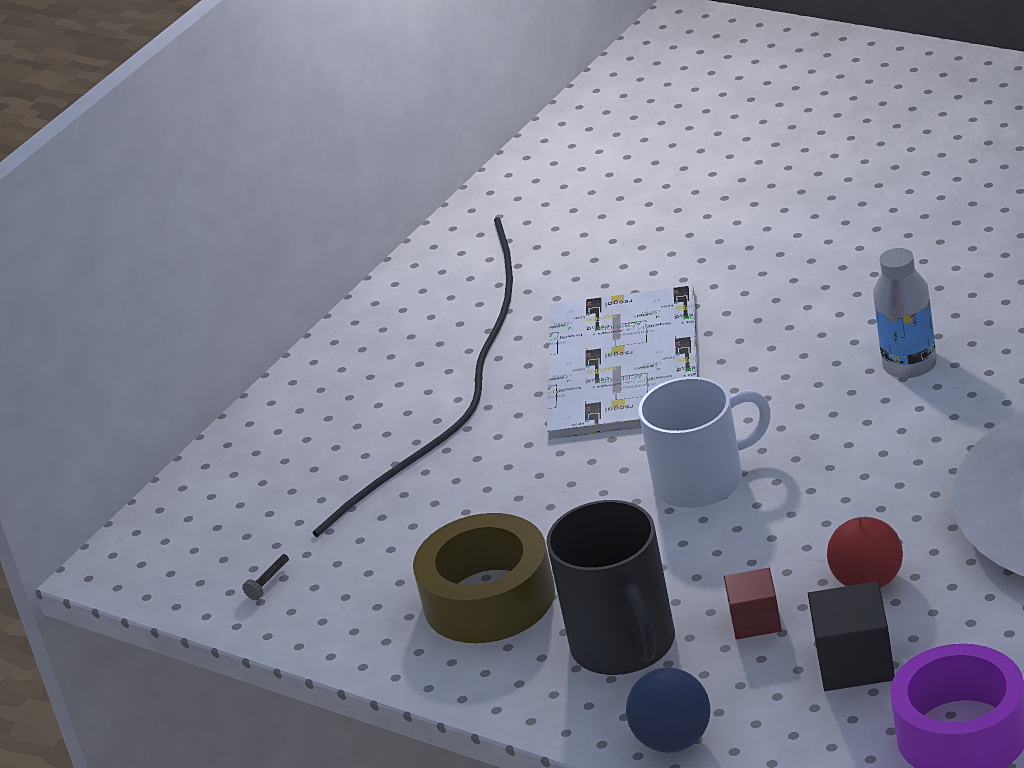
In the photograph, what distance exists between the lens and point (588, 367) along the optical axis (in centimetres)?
284.1

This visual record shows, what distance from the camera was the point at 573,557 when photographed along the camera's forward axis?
252.6 centimetres

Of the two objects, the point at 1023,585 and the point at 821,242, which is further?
the point at 821,242

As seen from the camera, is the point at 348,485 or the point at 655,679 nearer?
the point at 655,679

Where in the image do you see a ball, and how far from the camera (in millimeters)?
[668, 710], 2376 millimeters

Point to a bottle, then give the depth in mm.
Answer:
[903, 316], 2718 mm

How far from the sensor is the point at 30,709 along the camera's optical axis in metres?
3.90

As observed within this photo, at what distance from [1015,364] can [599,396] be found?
37.8 centimetres

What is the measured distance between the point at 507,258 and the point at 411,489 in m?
0.35

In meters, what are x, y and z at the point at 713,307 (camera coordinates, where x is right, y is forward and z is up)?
(0.191, 2.901, 0.073)

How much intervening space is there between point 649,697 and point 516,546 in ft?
0.89

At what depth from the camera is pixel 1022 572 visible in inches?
97.89

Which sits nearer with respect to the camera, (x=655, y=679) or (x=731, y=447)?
(x=655, y=679)

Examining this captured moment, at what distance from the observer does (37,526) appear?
8.919 ft

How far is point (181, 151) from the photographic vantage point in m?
2.77

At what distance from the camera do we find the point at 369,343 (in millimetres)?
2955

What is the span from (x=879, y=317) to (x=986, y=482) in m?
0.21

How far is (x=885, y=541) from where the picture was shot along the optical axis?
8.207 feet

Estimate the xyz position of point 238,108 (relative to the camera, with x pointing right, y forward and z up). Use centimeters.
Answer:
(-25.3, 283.0, 25.5)
